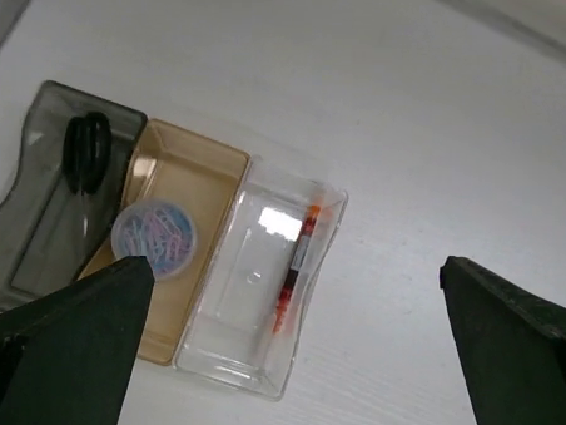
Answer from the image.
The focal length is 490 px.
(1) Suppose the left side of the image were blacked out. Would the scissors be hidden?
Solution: yes
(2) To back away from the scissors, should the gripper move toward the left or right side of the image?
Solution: right
